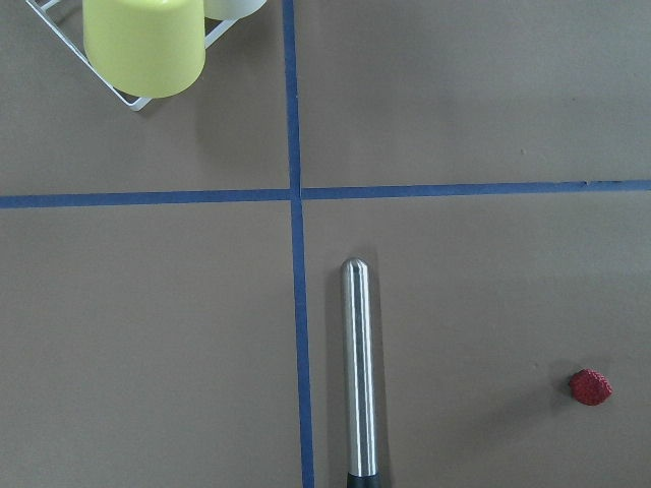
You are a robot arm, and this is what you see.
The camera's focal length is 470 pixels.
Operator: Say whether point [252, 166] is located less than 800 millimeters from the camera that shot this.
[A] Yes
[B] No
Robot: A
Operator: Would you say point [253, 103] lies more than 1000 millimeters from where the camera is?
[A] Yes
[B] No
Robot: B
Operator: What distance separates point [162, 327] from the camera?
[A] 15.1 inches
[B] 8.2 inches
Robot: A
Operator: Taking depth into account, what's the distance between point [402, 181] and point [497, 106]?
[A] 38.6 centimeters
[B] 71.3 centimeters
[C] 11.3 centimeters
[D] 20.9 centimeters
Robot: C
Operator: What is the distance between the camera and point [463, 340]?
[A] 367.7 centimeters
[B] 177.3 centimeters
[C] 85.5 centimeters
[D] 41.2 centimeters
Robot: D
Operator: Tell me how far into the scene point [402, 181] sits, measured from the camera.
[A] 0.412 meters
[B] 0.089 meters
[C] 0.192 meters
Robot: A
